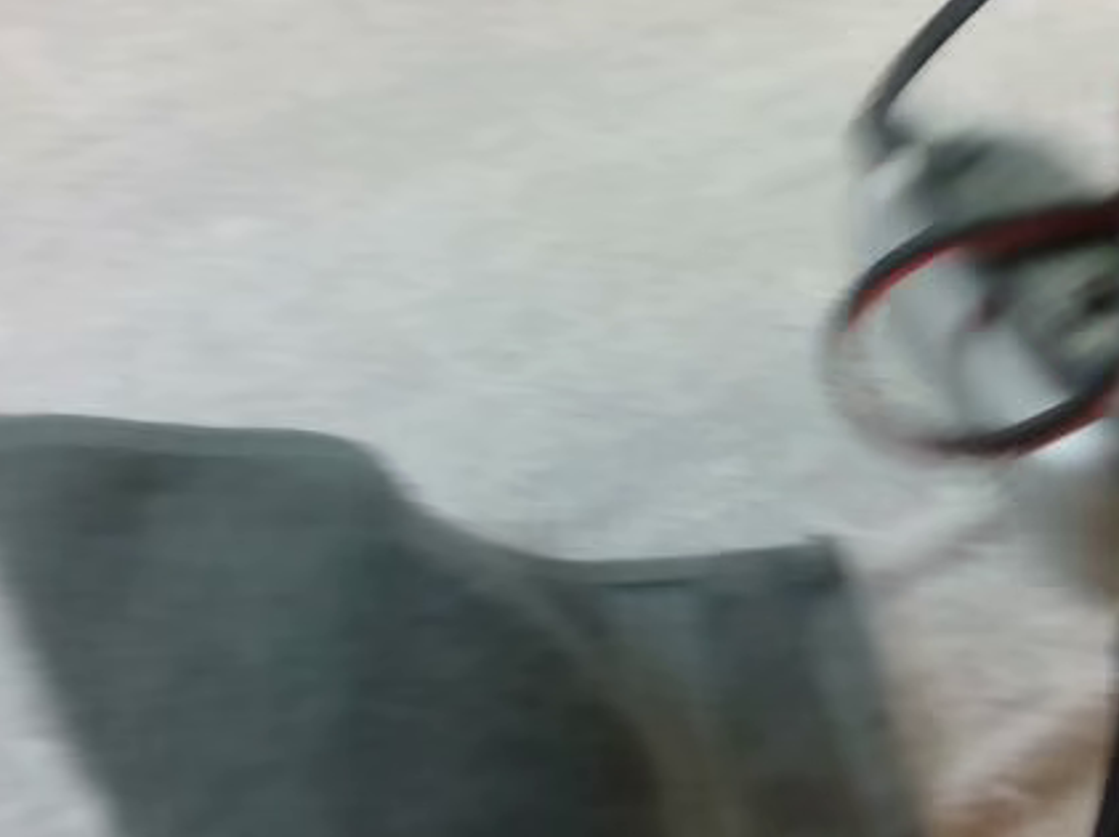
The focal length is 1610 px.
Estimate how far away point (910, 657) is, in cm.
42.6
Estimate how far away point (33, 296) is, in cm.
43.7
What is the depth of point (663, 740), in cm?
38.2
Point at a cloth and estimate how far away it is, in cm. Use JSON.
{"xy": [365, 721], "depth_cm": 36.3}
